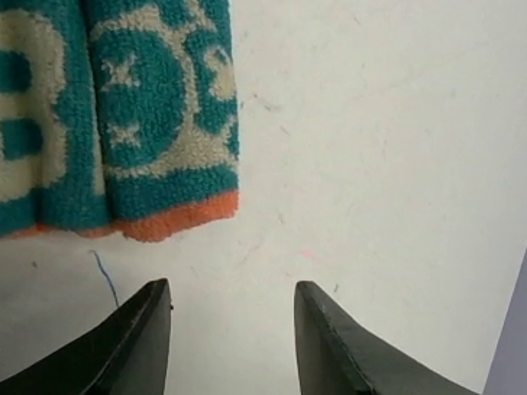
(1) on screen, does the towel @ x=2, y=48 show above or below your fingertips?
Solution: above
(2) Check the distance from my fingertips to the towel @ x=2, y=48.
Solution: 8.1 cm
